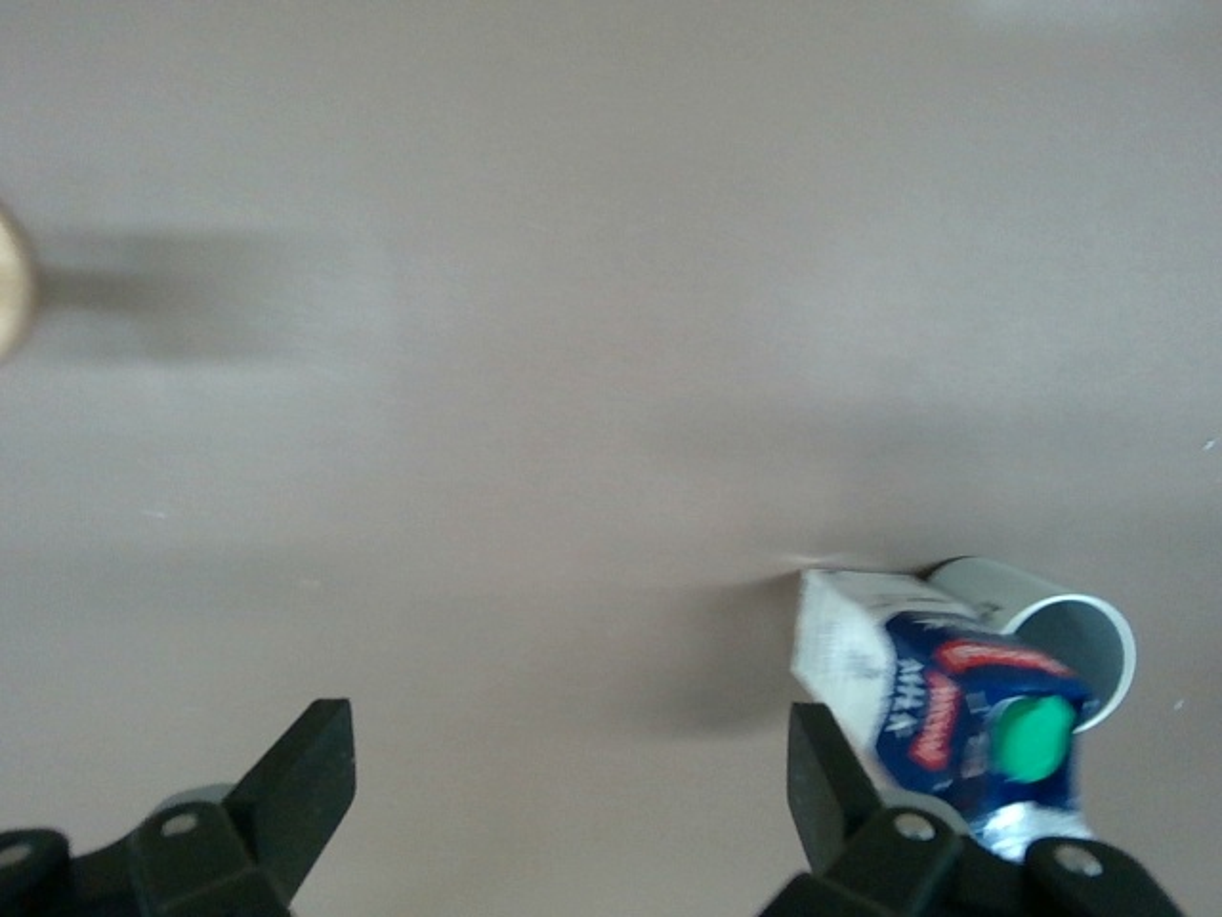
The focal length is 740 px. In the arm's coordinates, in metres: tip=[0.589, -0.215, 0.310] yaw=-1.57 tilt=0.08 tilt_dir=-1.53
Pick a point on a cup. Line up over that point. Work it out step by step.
Cup: pixel (1062, 621)
Spot straight below the gripper: (563, 523)
Offset right in the image ~ 0.307 m
Offset up in the image ~ -0.063 m
Image right, in the arm's axes = (cos(yaw), sin(yaw)) = (cos(-1.57), sin(-1.57)) = (0.001, -1.000)
Image up, in the arm's axes = (-sin(yaw), cos(yaw)) = (1.000, 0.001)
Move = offset right * image right + offset up * image up = 0.307 * (0.001, -1.000) + (-0.063) * (1.000, 0.001) = (-0.063, -0.307) m
New position = tip + move = (0.589, -0.215) + (-0.063, -0.307) = (0.526, -0.522) m
Distance to move = sqrt((-0.063)**2 + (-0.307)**2) = 0.313 m
Lined up before the move (within 0.02 m)? 0.313 >= 0.02, so no
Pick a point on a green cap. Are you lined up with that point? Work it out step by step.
Green cap: pixel (1033, 730)
Spot straight below the gripper: (563, 523)
Offset right in the image ~ 0.188 m
Offset up in the image ~ -0.059 m
Image right, in the arm's axes = (cos(yaw), sin(yaw)) = (cos(-1.57), sin(-1.57)) = (0.001, -1.000)
Image up, in the arm's axes = (-sin(yaw), cos(yaw)) = (1.000, 0.001)
Move = offset right * image right + offset up * image up = 0.188 * (0.001, -1.000) + (-0.059) * (1.000, 0.001) = (-0.059, -0.188) m
New position = tip + move = (0.589, -0.215) + (-0.059, -0.188) = (0.530, -0.403) m
Distance to move = sqrt((-0.059)**2 + (-0.188)**2) = 0.197 m
Lined up (within 0.02 m)? 0.197 >= 0.02, so no
